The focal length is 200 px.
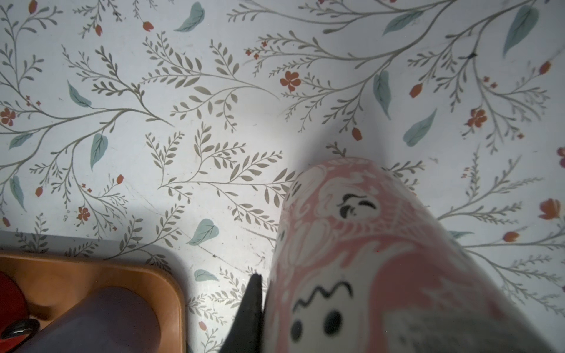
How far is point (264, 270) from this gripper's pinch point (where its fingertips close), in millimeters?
89

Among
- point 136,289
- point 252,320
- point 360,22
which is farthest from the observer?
point 136,289

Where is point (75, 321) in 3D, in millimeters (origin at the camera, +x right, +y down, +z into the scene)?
(-150, 106, 150)

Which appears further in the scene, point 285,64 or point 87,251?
point 87,251

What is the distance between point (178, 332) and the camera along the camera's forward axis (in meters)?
0.187

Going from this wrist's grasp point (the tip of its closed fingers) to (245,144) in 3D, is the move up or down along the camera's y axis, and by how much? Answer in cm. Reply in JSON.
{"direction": "up", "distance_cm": 7.2}

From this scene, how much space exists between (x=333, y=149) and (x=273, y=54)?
0.085 m

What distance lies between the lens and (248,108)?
0.535 feet

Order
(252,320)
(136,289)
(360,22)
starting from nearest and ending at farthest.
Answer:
1. (252,320)
2. (360,22)
3. (136,289)

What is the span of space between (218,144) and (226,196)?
0.137ft

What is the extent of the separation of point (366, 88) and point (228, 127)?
0.372ft

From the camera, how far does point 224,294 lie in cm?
18.3

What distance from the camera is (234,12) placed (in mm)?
155

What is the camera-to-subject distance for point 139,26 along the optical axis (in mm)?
163

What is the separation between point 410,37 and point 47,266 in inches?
14.63

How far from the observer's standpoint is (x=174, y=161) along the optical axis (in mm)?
173

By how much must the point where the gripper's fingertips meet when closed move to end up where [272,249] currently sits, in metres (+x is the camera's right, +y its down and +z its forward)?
(0.000, 0.013, 0.080)

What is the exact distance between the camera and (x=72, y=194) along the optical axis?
18.6cm

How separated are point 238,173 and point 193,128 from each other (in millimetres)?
52

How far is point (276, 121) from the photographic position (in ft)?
0.532

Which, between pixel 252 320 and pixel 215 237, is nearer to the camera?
pixel 252 320

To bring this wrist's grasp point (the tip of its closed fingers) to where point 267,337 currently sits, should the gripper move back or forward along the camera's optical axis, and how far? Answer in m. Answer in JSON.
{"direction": "back", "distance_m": 0.030}

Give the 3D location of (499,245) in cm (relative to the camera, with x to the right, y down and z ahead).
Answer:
(18.1, 5.4, 15.7)

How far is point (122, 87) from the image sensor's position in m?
0.170

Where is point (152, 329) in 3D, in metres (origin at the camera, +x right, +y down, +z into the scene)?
(-0.110, 0.135, 0.181)

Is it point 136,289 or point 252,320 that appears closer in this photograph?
point 252,320

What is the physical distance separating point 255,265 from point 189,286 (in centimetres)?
6.6
